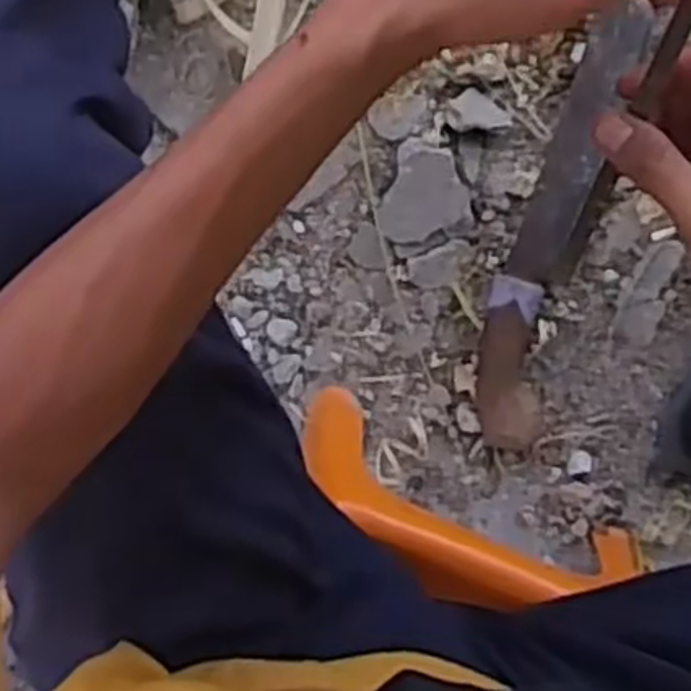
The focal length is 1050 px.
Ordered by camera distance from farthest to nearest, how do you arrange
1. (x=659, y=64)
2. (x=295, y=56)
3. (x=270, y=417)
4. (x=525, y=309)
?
(x=525, y=309) → (x=270, y=417) → (x=659, y=64) → (x=295, y=56)

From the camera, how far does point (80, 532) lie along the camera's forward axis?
533 mm

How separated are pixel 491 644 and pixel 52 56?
1.451 feet

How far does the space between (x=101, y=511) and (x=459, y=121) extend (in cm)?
51.5

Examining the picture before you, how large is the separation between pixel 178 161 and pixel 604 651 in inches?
16.67

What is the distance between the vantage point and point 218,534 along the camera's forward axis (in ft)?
1.941

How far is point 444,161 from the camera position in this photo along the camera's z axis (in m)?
0.909

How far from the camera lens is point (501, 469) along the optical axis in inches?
38.94

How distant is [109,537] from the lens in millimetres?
531

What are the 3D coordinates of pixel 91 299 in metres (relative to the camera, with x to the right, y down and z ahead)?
(-0.096, -0.017, 0.399)

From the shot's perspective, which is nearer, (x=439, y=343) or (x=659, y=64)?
(x=659, y=64)

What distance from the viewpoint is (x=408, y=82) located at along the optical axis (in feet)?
2.974

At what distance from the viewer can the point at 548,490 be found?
0.989 m

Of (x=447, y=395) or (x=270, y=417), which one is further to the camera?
(x=447, y=395)

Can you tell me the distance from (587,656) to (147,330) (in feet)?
1.249

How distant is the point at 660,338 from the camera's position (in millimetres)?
951

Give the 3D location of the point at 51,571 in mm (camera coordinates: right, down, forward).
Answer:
(-152, 116, 551)

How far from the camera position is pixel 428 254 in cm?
94.3

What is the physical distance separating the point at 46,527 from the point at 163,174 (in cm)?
23.1

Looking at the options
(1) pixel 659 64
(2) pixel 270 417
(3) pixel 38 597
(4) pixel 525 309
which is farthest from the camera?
(4) pixel 525 309

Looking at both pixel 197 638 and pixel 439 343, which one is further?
pixel 439 343

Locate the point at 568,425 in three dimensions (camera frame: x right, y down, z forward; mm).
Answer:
(206, 73, 980)

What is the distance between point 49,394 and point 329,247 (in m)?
0.569
